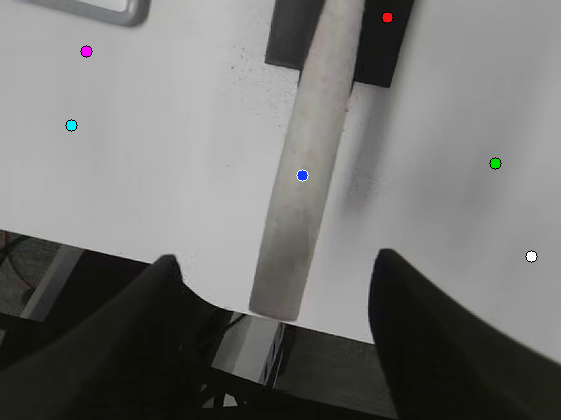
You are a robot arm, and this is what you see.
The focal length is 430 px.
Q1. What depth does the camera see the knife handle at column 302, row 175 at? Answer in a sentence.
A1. I'd say 13.7 centimeters.

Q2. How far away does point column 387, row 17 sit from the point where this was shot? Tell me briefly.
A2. About 25.3 centimeters.

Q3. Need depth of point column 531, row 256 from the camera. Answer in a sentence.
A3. That's 29.2 centimeters.

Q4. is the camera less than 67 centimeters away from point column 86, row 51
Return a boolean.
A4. True

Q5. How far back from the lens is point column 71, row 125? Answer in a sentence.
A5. Point column 71, row 125 sits about 30.2 centimeters away.

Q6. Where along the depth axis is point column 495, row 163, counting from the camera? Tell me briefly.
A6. Somewhere near 27.5 centimeters.

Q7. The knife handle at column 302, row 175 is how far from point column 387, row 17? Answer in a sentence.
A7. I'd say 16.0 centimeters.

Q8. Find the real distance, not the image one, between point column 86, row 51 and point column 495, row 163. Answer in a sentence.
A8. The distance is about 27.4 centimeters.

